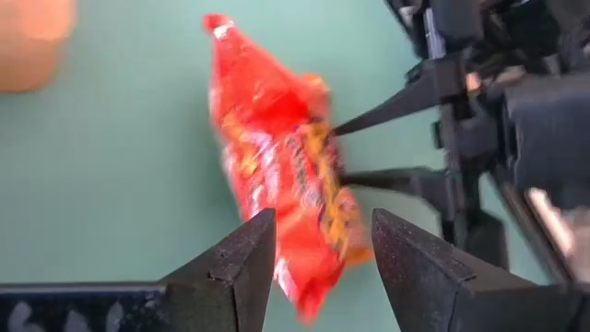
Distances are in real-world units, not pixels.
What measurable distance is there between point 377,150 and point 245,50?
6.24 inches

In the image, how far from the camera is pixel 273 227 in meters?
0.095

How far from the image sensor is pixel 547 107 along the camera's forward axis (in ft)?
0.465

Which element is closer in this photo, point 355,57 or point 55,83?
point 55,83

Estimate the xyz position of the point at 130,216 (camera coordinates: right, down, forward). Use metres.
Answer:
(-0.083, 0.024, 0.148)

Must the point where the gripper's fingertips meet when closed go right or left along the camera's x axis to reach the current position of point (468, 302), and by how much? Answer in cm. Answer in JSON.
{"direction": "right", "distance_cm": 2.2}

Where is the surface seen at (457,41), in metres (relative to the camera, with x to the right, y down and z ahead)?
(0.096, -0.077, 0.178)

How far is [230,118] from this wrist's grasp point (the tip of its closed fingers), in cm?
8.1

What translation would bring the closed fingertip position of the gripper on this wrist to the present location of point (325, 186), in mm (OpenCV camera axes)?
(6, -9, 65)

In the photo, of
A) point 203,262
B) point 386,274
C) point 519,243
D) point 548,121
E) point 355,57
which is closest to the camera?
point 203,262

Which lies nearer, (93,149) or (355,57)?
(93,149)

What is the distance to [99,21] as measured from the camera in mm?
170

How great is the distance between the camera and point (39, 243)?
0.413 ft

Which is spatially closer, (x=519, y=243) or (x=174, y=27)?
(x=174, y=27)

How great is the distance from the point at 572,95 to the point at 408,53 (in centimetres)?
24.8

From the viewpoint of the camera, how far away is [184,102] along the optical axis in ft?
0.601

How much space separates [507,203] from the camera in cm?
37.4

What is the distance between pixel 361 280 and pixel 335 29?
0.233 meters

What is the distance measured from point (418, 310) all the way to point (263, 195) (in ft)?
0.318

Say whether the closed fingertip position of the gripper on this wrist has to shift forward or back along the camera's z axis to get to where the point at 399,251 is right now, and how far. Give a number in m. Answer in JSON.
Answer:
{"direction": "back", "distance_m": 0.027}

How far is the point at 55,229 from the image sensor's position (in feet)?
0.427

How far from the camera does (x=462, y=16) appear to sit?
0.566ft

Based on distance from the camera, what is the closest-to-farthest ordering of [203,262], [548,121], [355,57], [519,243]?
[203,262] < [548,121] < [355,57] < [519,243]

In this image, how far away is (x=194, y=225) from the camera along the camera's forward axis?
16.3 cm

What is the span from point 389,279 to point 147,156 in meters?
0.136

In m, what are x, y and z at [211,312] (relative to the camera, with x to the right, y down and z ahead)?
(-0.014, 0.024, 0.049)

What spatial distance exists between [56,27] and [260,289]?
12.0 cm
